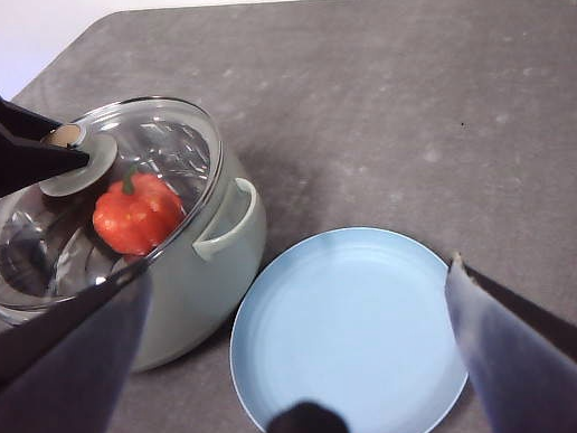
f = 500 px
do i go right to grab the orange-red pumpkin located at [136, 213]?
no
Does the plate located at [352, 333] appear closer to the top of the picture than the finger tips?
no
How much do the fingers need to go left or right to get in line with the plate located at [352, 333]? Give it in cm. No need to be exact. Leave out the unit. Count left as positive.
-5
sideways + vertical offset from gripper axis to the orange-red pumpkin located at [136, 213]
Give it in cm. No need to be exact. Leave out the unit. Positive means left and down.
(15, 13)
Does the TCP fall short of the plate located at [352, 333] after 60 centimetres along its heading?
no
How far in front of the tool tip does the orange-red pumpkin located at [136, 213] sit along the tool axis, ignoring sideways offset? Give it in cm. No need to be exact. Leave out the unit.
30
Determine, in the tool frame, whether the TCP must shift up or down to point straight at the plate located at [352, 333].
down
